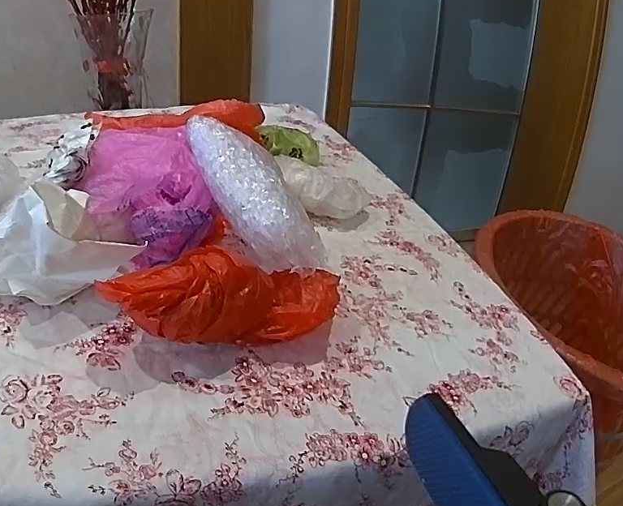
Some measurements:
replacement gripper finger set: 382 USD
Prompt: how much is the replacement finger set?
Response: 382 USD

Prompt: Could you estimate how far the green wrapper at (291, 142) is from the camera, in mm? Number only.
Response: 552

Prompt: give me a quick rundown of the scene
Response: A table with a white, red-floral cloth has a pile of crumpled plastic bags and wrapping on it, in several colours. Behind it there's a glass vase and a wood-framed door with glass panes. A blue gripper finger pokes in at the bottom.

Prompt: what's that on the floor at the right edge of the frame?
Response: It's a reddish-orange plastic basket or bin with what looks like a clear liner in it.

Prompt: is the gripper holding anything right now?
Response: No, the blue-tipped finger in view isn't holding anything.

